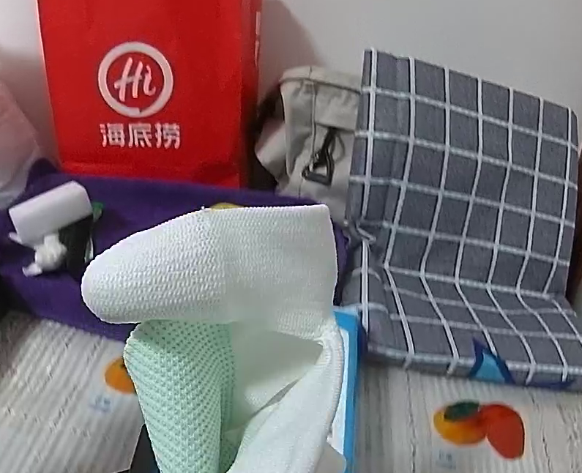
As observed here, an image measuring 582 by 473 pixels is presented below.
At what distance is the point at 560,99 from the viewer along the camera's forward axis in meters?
0.543

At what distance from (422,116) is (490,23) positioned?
0.797ft

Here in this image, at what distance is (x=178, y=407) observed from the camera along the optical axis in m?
0.085

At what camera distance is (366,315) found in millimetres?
350

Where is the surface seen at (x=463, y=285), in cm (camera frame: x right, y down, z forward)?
(18.0, 4.3, 44.5)

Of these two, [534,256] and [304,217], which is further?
[534,256]

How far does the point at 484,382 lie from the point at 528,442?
2.61 inches

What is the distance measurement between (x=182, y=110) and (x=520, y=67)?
0.445m

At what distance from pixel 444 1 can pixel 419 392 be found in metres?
0.468

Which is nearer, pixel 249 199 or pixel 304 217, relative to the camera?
pixel 304 217

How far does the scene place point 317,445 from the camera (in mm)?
82

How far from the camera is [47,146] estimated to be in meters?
0.517

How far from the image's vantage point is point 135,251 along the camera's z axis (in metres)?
0.085

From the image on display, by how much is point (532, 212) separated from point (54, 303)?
47.4 cm

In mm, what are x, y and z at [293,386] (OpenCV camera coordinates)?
(1, 34, 98)

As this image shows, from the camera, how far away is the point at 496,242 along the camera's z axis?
17.44 inches

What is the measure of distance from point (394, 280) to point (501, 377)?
0.444 feet

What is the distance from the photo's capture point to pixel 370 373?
1.097ft

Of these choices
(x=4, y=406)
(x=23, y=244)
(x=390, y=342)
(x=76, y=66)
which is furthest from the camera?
(x=76, y=66)

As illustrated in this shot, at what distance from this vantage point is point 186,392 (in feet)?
0.285

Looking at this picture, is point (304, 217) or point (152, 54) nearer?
point (304, 217)

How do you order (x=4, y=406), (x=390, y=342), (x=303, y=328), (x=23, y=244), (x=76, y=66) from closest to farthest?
(x=303, y=328), (x=4, y=406), (x=390, y=342), (x=23, y=244), (x=76, y=66)

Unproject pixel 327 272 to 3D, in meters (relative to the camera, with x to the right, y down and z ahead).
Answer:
(0.009, 0.008, 0.105)
